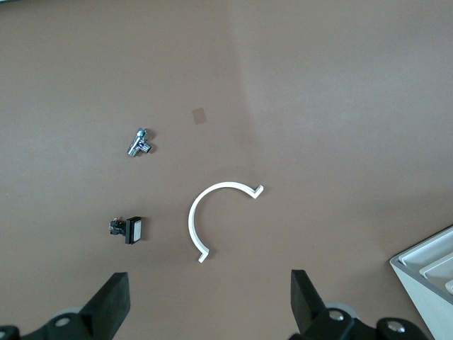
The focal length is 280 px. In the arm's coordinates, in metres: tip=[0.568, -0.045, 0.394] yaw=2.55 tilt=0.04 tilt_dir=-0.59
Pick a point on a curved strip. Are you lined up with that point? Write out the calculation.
Curved strip: at (241, 187)
Where the gripper would land: (231, 186)
Error right in the image ≈ 0.021 m
Error up in the image ≈ 0.000 m
Image right, in the arm's axes = (cos(yaw), sin(yaw)) = (cos(2.55), sin(2.55)) = (-0.830, 0.558)
Image up, in the arm's axes = (-sin(yaw), cos(yaw)) = (-0.558, -0.830)
Move = error right × image right + error up × image up = 0.021 × (-0.830, 0.558) + 0.000 × (-0.558, -0.830) = (-0.017, 0.012) m
New position = tip + move = (0.568, -0.045) + (-0.017, 0.012) = (0.551, -0.033) m
Distance to move = √((-0.017)² + 0.012²) = 0.021 m
Lined up (within 0.02 m)? 0.021 ≥ 0.02, so no
